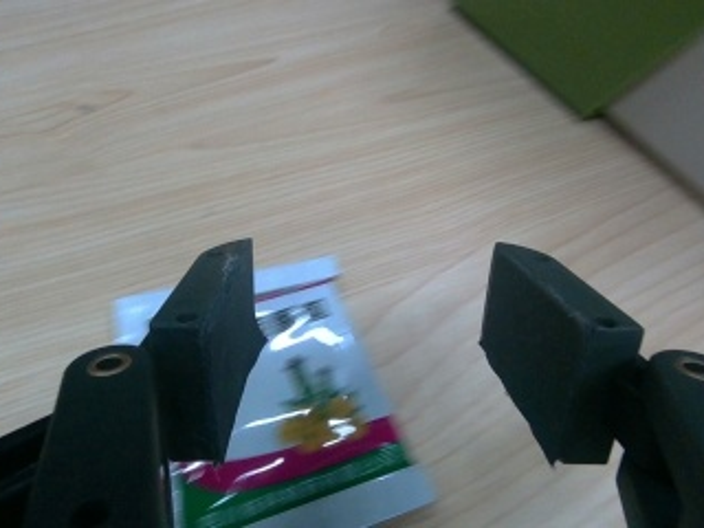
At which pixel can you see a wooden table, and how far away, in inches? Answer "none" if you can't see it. 82,133, 8 inches
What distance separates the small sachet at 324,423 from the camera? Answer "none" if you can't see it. 5 inches.
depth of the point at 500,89 9 inches.
